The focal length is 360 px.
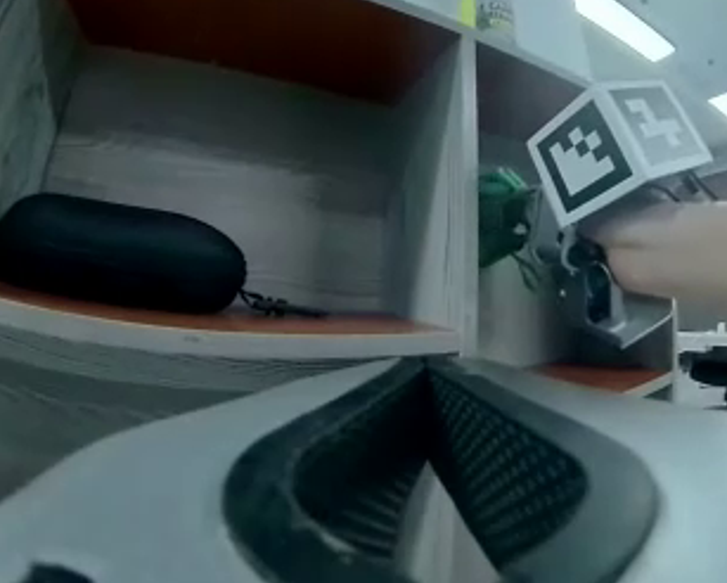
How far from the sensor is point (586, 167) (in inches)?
6.71

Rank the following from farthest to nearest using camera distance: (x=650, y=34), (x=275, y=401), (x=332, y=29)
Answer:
(x=650, y=34) > (x=332, y=29) > (x=275, y=401)

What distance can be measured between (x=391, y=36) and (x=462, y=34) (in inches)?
2.08

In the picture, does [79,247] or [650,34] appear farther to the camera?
[650,34]

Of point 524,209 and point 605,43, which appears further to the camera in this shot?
point 605,43

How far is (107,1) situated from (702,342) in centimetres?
261.3

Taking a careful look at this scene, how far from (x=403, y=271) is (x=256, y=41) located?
8.57 inches

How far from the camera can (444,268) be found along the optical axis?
0.225m

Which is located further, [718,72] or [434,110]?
[718,72]

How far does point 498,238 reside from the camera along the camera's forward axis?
301mm

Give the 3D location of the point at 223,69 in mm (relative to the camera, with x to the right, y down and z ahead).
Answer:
(-131, -188, 269)

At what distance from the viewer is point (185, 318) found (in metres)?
0.191

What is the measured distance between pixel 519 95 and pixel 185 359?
1.184 feet

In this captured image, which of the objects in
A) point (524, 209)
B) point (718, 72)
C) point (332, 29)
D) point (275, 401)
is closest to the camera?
point (275, 401)

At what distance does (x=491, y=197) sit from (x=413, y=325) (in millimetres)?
148

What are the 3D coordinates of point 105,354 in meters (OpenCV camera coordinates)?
(-0.194, 0.056, 0.254)

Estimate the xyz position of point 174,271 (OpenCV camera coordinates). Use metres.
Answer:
(-0.109, -0.008, 0.201)

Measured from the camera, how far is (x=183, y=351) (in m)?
0.161

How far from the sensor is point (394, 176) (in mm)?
310

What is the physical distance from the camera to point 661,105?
14.7cm

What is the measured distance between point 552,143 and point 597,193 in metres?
0.045

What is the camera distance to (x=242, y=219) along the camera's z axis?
0.286m

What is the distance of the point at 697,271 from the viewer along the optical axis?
0.147m
